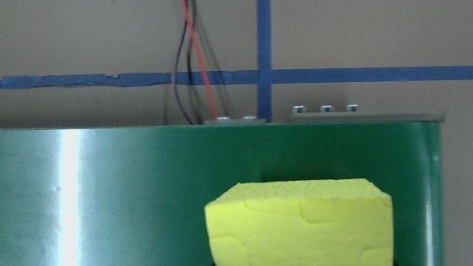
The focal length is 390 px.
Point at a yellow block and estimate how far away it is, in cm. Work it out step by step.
Position in the image: (302, 247)
Edges: (212, 254), (392, 254)
Span in pixels = 392 − 212 = 180 px
True span ≈ 5.2 cm
Distance from the camera = focal length × true span ÷ span in pixels = 390 × 5.2 ÷ 180 = 11.3 cm
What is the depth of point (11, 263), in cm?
20.8
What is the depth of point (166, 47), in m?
0.288
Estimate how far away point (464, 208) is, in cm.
26.6
